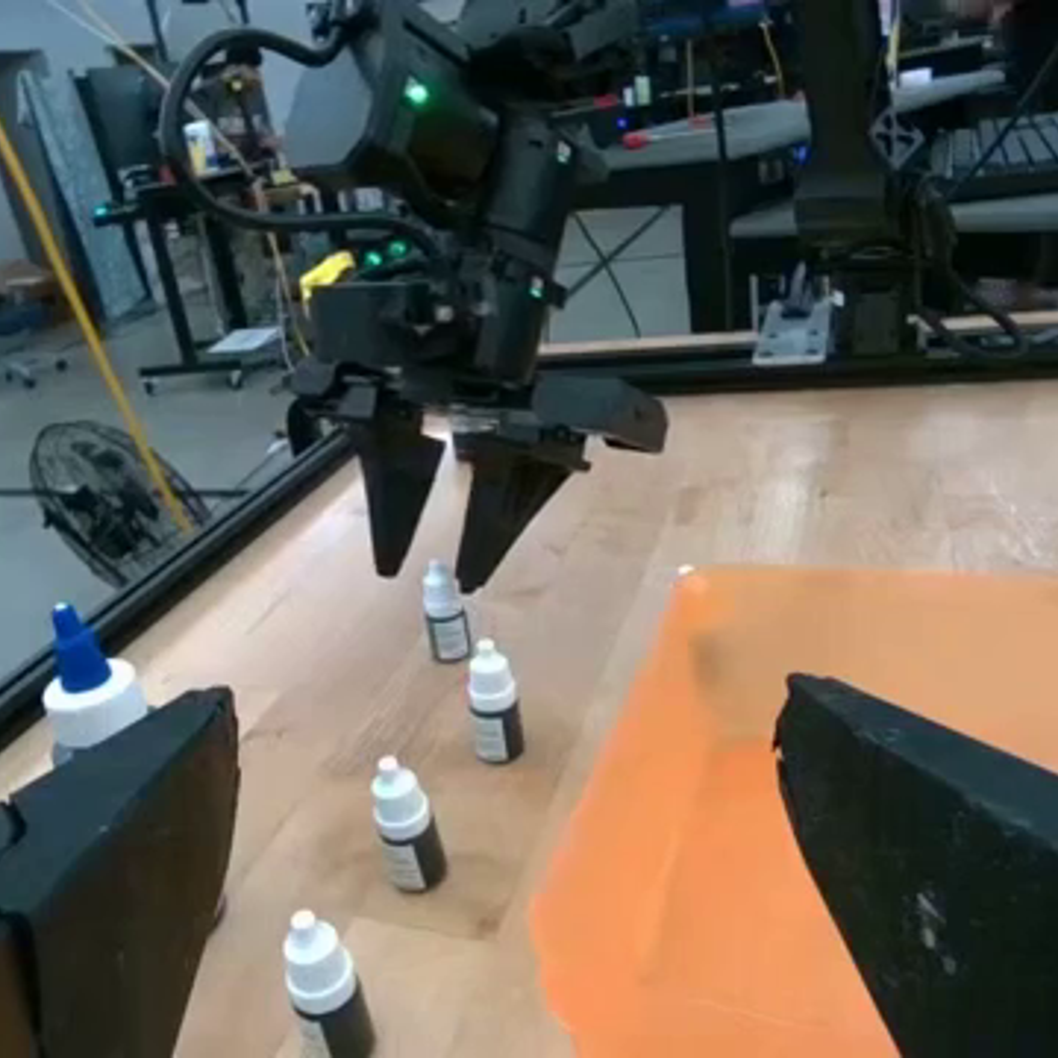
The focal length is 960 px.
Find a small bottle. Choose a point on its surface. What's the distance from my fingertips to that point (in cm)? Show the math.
Where the fingertips would meet: pixel (502, 705), depth ≈ 11.0 cm
Small bottle: pixel (401, 809), depth ≈ 30.0 cm
Ahead = object depth − fingertip depth = 30.0 − 11.0 = 19.0 cm
Right of the fingertips ≈ -1.4 cm
Down from the fingertips ≈ 6.6 cm
Distance = √(ahead² + right² + down²) = √(19.0² + (-1.4)² + 6.6²) = 20.2 cm
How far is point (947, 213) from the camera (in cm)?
65.2
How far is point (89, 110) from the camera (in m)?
4.186
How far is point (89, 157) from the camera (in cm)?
453.1
